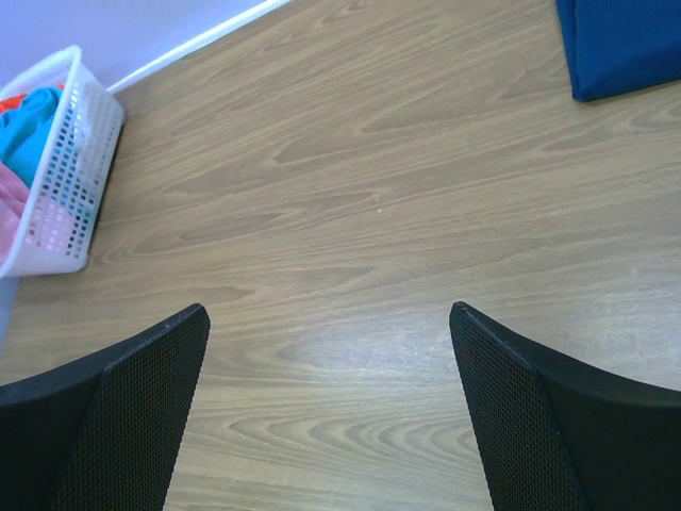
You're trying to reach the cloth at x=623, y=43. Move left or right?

right

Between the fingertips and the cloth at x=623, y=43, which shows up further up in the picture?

the cloth at x=623, y=43

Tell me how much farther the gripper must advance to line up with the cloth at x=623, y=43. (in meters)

0.214m

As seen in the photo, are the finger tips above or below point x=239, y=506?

above

